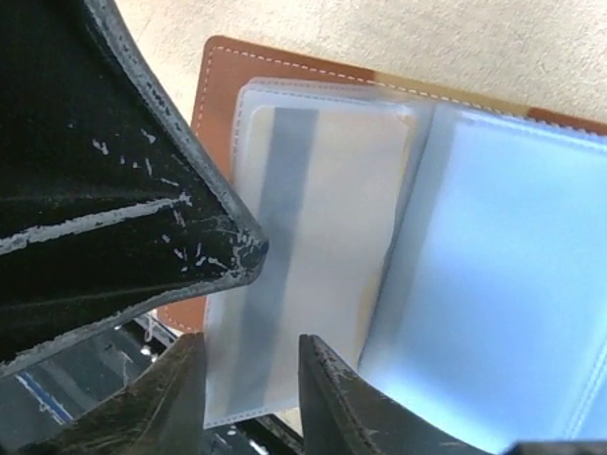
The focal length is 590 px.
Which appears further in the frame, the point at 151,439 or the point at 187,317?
the point at 187,317

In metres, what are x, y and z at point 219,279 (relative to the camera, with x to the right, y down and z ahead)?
(-0.019, 0.012, 0.128)

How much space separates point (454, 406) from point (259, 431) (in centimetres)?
7.9

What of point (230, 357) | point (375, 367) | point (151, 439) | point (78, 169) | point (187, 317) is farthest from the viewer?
point (187, 317)

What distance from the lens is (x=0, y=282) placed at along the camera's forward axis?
3.69 inches

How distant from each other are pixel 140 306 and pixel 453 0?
119 millimetres

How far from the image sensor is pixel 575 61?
155 millimetres

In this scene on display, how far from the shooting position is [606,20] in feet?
0.494

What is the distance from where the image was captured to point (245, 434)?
0.716ft

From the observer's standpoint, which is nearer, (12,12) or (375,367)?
(12,12)

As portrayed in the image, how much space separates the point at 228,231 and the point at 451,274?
0.235 ft

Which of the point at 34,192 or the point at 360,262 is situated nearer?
the point at 34,192

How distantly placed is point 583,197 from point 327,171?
6.4 cm

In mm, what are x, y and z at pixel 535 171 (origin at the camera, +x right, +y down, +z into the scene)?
(58, -14, 153)

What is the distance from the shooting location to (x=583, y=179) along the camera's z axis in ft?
0.489

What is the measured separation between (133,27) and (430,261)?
0.140 metres

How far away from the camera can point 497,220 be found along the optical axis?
6.25 inches

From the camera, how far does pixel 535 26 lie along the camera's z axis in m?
0.158

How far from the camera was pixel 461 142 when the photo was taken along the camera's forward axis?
0.161m

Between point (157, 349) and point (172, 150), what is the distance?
14.8 cm

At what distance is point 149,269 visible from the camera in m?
0.115

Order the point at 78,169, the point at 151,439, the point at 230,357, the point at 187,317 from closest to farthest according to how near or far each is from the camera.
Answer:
the point at 151,439 < the point at 78,169 < the point at 230,357 < the point at 187,317

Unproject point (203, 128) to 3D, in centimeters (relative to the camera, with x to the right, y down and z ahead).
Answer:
(-3.6, -3.5, 20.8)
